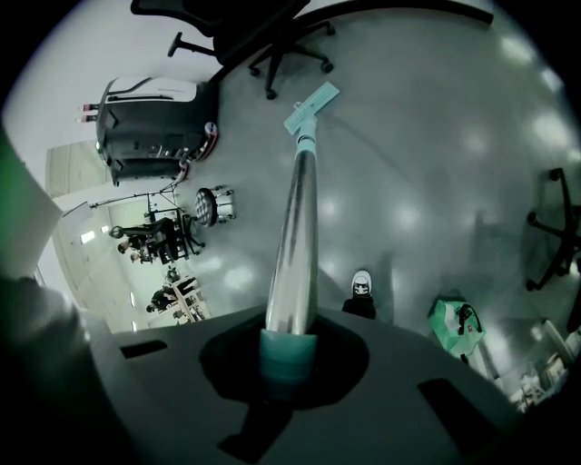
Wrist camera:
**Between the spot at pixel (x=184, y=223) and the spot at pixel (x=354, y=134), what's the distance?
a. 2.308 metres b. 1.387 metres**
a

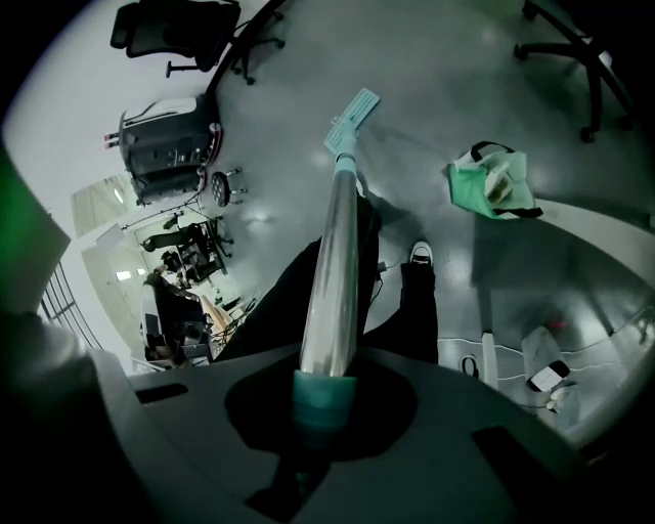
**Between the spot at pixel (x=295, y=168) and the spot at pixel (x=361, y=160), what's the distance?
a. 0.216 metres b. 1.010 metres c. 0.467 metres**
c

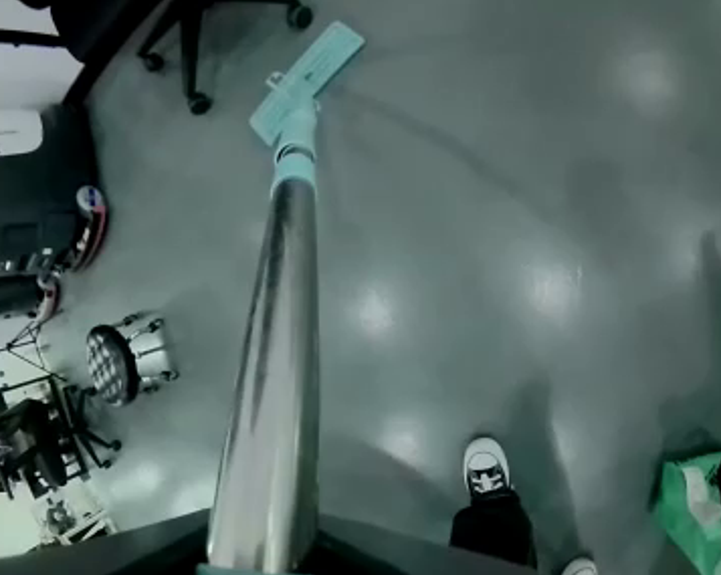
**Between the spot at pixel (x=31, y=366) and the spot at pixel (x=483, y=180), what's the distance?
a. 1.705 metres b. 3.197 metres**
b

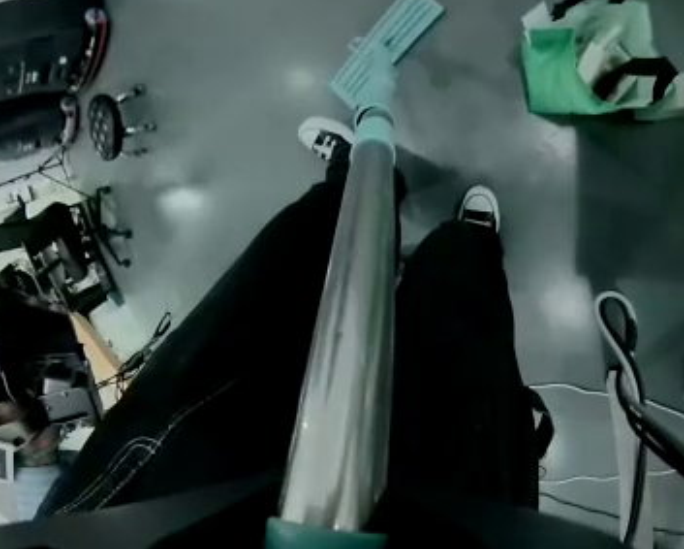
**Between the spot at pixel (x=190, y=97) and the spot at pixel (x=398, y=132), what's the distance?
a. 0.939 metres b. 0.578 metres c. 1.524 metres**
a

